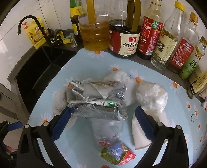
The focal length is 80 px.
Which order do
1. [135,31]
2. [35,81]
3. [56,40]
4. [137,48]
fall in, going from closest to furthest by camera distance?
[135,31]
[137,48]
[56,40]
[35,81]

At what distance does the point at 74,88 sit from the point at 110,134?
0.311ft

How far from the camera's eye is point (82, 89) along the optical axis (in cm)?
10.2

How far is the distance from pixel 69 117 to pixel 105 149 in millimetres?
95

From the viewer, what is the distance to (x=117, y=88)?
103 mm

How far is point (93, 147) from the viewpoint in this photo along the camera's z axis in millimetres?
134

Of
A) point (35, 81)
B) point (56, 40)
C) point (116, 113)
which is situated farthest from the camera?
point (35, 81)

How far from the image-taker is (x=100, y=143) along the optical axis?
12.3cm

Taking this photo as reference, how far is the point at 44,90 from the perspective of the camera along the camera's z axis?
207mm

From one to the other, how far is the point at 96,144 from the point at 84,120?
6.3 cm

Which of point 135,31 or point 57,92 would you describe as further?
point 57,92

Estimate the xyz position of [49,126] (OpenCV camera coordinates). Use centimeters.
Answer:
(-5.5, 4.3, 6.2)

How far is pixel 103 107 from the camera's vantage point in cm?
9.0

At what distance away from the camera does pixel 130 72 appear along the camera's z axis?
0.726 ft

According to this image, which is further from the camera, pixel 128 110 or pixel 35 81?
pixel 35 81

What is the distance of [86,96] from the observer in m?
0.096

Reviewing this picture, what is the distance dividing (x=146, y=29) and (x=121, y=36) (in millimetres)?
81

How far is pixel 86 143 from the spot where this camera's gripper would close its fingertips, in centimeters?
9.9

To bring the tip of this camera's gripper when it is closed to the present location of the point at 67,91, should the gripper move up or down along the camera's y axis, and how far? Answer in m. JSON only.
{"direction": "up", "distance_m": 0.027}

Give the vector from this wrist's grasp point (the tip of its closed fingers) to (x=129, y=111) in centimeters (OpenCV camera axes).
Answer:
(6.0, 2.3, 4.0)

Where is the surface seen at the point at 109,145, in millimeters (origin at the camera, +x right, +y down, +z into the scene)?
(13, 115, 121)

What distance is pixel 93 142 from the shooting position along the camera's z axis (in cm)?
13.9

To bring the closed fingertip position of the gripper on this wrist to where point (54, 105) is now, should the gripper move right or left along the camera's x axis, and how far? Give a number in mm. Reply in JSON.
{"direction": "left", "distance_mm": 86}

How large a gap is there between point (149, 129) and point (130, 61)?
0.225m

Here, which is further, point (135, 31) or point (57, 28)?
point (57, 28)

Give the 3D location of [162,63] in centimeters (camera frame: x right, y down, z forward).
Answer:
(19.1, -6.9, 19.1)

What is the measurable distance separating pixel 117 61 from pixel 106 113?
0.645 ft
